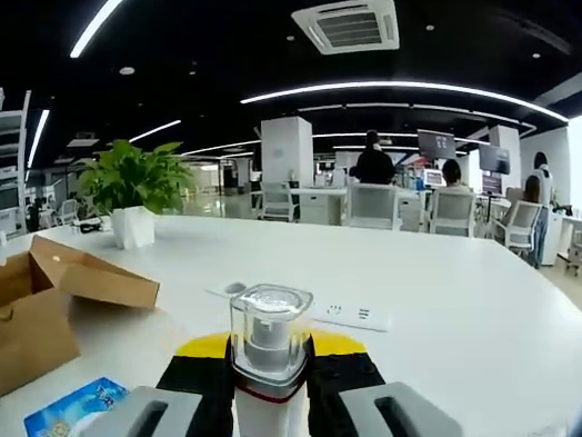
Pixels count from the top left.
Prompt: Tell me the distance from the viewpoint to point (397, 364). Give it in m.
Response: That's 0.194 m.

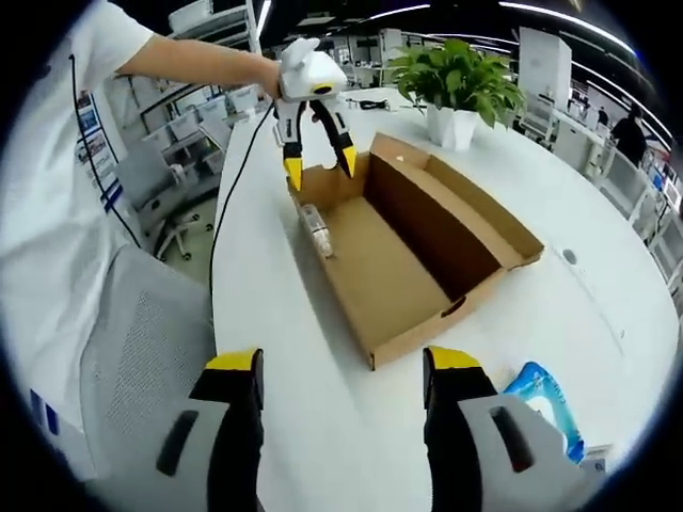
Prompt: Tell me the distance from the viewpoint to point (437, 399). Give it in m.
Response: That's 0.063 m.

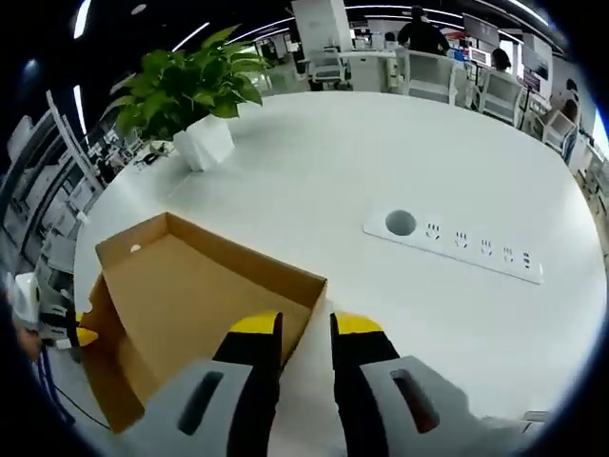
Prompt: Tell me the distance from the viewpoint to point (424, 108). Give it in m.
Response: That's 0.455 m.

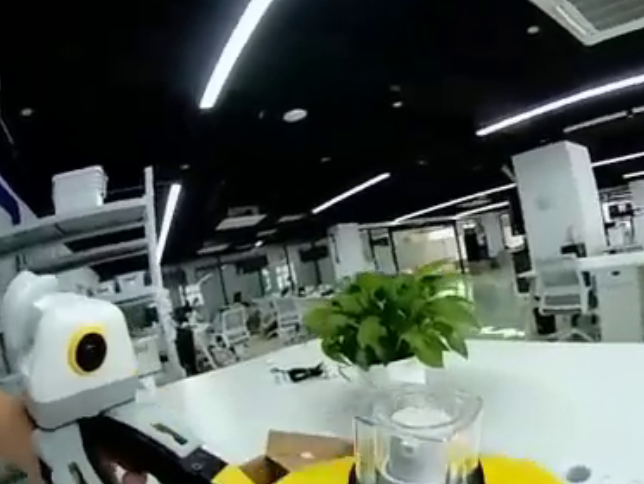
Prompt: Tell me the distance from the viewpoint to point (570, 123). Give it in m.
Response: That's 4.031 m.

